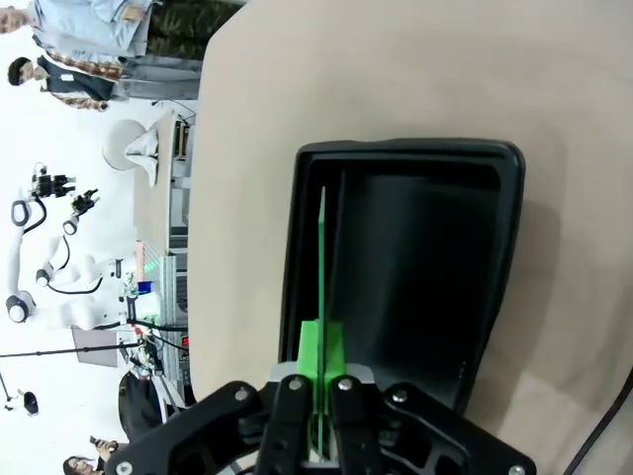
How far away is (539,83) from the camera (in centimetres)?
11.9

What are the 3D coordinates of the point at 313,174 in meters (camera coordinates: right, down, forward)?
(-0.002, -0.044, 0.211)

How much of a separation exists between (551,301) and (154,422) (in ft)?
5.71

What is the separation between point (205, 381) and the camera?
49.4 centimetres

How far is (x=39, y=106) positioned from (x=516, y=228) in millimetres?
3051

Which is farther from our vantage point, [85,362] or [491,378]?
[85,362]

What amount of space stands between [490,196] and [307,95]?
17.3cm

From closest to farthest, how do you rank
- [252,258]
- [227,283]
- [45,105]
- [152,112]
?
[252,258] < [227,283] < [45,105] < [152,112]

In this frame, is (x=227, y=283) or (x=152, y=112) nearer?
(x=227, y=283)

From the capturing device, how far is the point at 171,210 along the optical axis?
4.373 feet

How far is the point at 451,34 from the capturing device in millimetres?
152

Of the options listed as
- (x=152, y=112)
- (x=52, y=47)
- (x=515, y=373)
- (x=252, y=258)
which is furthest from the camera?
(x=152, y=112)

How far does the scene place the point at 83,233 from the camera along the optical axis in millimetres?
2248

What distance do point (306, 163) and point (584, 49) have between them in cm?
16.3

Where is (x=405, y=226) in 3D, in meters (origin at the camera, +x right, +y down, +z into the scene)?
(0.047, -0.011, 0.184)

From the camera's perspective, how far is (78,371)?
221.6cm

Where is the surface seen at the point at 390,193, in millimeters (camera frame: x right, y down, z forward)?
(41, -30, 192)

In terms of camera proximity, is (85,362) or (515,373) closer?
(515,373)

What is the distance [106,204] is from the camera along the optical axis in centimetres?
234.6

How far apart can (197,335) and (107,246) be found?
2.31 m

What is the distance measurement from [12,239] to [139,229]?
2.810 ft

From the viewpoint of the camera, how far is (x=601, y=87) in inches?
3.75

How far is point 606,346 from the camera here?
100mm
